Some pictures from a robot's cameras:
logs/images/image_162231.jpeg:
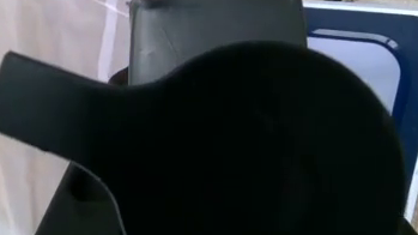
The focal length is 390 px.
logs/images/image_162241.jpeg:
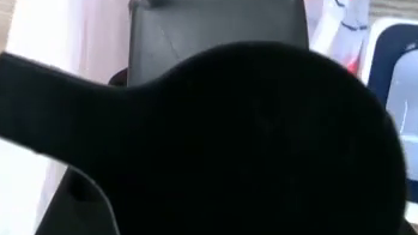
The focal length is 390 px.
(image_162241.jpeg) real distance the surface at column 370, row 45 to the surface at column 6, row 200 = 209 mm
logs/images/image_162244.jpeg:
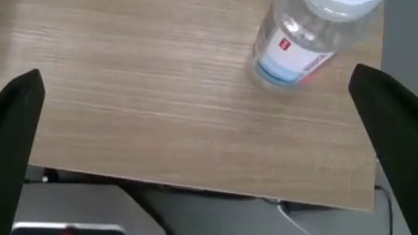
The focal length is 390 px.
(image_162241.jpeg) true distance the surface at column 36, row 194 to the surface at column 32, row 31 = 82 mm
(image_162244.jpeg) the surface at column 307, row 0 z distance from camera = 204 mm
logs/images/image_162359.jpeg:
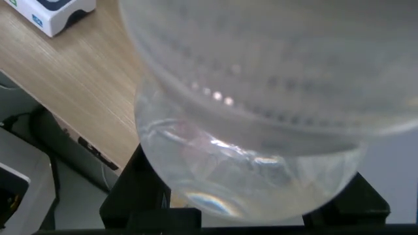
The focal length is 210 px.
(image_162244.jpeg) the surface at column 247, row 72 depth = 381 mm
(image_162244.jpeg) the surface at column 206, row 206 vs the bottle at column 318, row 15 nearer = the bottle at column 318, row 15
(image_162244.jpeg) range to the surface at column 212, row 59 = 385 mm
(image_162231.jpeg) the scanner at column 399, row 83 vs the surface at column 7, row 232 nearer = the scanner at column 399, row 83
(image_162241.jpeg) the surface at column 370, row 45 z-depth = 221 mm
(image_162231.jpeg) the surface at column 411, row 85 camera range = 154 mm
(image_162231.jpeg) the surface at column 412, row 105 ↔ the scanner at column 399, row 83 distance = 9 mm
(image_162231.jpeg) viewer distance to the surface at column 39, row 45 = 280 mm
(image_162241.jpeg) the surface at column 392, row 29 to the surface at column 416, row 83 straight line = 31 mm
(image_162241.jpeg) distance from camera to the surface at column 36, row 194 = 188 mm
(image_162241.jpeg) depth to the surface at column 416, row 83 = 215 mm
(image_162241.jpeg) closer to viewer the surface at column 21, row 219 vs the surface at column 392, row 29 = the surface at column 21, row 219
